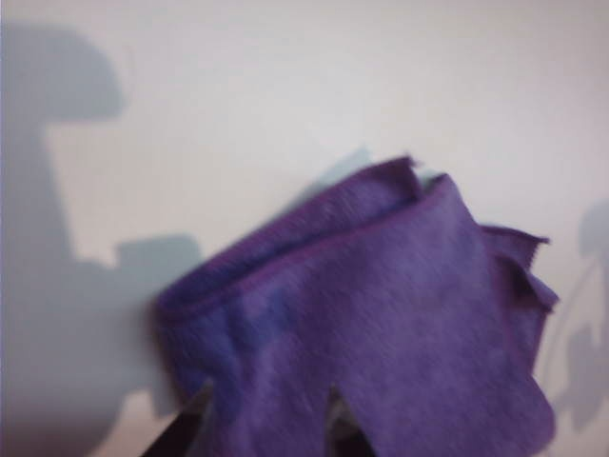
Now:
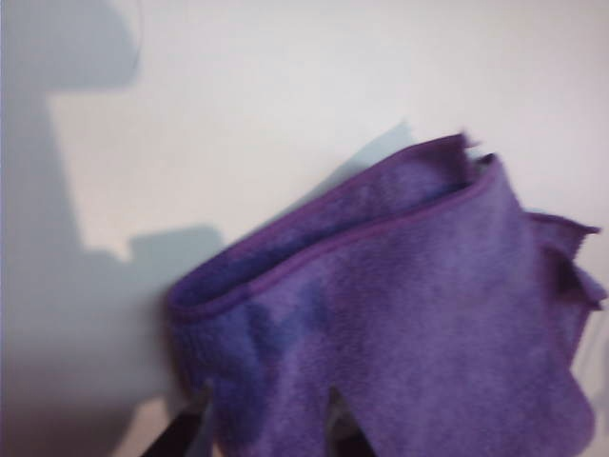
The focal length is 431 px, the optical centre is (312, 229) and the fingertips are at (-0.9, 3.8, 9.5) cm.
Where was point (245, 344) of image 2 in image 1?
[224, 343]
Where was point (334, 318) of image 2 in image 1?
[304, 320]
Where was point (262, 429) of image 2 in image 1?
[241, 422]
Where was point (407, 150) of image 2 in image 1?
[363, 171]
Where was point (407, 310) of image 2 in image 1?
[368, 312]
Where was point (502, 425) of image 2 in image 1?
[466, 422]
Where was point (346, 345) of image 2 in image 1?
[315, 345]
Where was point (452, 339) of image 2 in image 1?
[413, 340]
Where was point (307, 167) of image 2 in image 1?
[277, 187]
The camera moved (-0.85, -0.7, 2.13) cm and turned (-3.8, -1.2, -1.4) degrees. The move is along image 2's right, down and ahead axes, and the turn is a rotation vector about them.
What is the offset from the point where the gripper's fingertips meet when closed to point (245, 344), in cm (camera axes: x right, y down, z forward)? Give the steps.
Match in image 1: (224, 343)
Lens distortion: small
Corrected for the turn = (224, 343) rotated by (3.8, 1.2, 1.4) degrees = (232, 310)
Parallax in y = 310 - 344 = -34 px
Pixels from centre = 310 - 229 = 81 px
Depth = (focal length * move down - pixels from centre * move ahead) / parallax = (431 * (-0.7) - 81 * 2.13) / (-34) = (-301.7 - 172.53) / (-34) = -474.23 / (-34) = 13.9 cm
Right of the camera = (x - centre x) * depth / focal length = (245 - 312) * 13.9 / 431 = -2.2 cm
Down from the camera = (y - centre y) * depth / focal length = (344 - 229) * 13.9 / 431 = 3.7 cm
Offset = (right, down, depth) - fingertips = (-2.2, 3.7, 13.9) - (-0.9, 3.8, 9.5) = (-1.3, -0.1, 4.4) cm
Between the fingers? no
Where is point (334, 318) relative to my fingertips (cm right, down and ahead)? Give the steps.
Match in image 1: (304, 320)
Lens distortion: small
Corrected for the turn = (304, 320) rotated by (3.8, 1.2, 1.4) degrees = (311, 290)
Parallax in y = 290 - 318 = -28 px
Pixels from centre = 290 - 229 = 61 px
Depth = (focal length * move down - pixels from centre * move ahead) / parallax = (431 * (-0.7) - 61 * 2.13) / (-28) = (-301.7 - 129.93) / (-28) = -431.63 / (-28) = 15.4 cm
Right of the camera = (x - centre x) * depth / focal length = (334 - 312) * 15.4 / 431 = 0.8 cm
Down from the camera = (y - centre y) * depth / focal length = (318 - 229) * 15.4 / 431 = 3.2 cm
Offset = (right, down, depth) - fingertips = (0.8, 3.2, 15.4) - (-0.9, 3.8, 9.5) = (1.7, -0.6, 5.9) cm
Between the fingers? no
